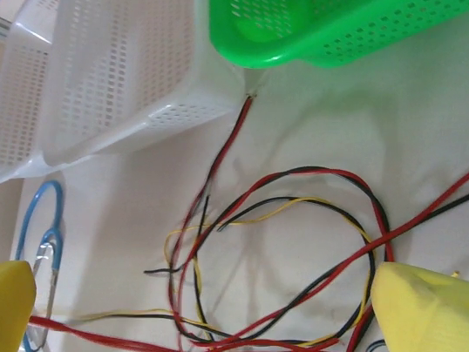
**Question:** How far ahead of your fingertips is the green basket seen at (x=321, y=6), counting only the way the gripper faces? Answer in cm.
**Answer:** 25.8

**Question:** How far ahead of your fingertips is the white basket seen at (x=137, y=74), counting only the way the gripper faces? Answer in cm.
**Answer:** 41.7

**Question:** If you want to line up with the green basket seen at (x=321, y=6), is it a left or a right move?
**Answer:** right

**Question:** How far do I shift left or right to line up with the white basket seen at (x=137, y=74)? Answer in cm.
**Answer:** 9.3 left

**Question:** wrist camera: gripper needs up or down to point at the green basket seen at (x=321, y=6)?
**Answer:** up

